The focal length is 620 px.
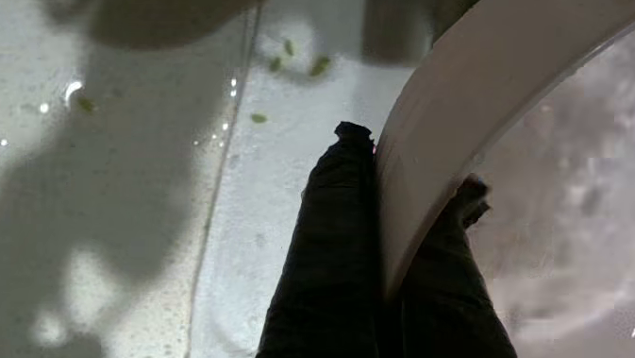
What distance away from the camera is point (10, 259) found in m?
0.33

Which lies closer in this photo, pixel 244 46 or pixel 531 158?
pixel 531 158

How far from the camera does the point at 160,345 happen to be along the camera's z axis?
37.7 cm

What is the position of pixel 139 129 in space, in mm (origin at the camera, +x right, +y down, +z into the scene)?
(-95, -26, 332)

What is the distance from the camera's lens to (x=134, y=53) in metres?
0.32

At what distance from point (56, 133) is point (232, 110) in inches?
3.61

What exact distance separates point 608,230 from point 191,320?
0.26 meters

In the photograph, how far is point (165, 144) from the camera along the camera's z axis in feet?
1.11

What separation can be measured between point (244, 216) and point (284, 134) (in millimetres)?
53

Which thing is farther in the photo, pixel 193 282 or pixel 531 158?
pixel 193 282

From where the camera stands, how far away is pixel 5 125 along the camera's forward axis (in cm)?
30.9

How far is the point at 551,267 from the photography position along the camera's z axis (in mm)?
180

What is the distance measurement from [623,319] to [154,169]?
244 millimetres

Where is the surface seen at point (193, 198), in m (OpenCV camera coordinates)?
(-0.070, 0.012, 0.354)

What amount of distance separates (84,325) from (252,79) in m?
0.17

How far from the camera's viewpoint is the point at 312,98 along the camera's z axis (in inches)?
14.02

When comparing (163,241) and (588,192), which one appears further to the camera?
(163,241)

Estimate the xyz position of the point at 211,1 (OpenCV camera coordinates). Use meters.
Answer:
(-0.054, -0.091, 0.323)

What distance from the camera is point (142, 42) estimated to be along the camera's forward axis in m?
0.32

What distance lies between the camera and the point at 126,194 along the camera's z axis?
341mm

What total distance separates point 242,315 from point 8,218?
0.14 m
